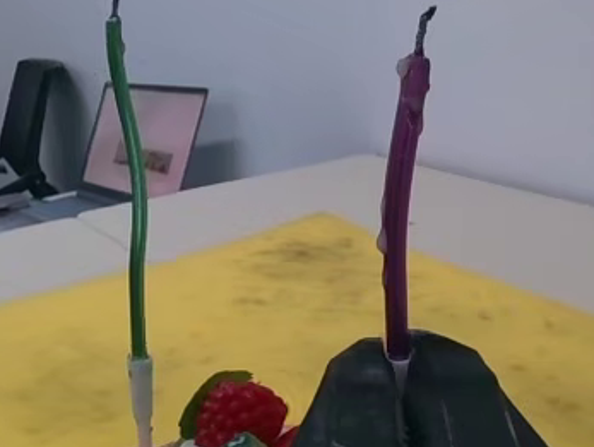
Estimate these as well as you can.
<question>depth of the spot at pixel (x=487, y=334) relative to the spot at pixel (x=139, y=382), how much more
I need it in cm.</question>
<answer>21.2 cm</answer>
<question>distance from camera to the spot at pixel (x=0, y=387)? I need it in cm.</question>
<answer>32.9 cm</answer>
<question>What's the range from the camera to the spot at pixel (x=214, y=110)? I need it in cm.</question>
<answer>120.7 cm</answer>
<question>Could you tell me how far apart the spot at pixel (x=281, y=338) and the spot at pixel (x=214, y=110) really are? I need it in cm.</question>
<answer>88.6 cm</answer>
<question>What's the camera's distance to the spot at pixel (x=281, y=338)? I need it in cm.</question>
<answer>37.0 cm</answer>
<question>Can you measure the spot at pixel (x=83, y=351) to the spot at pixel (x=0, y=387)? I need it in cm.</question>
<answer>4.7 cm</answer>
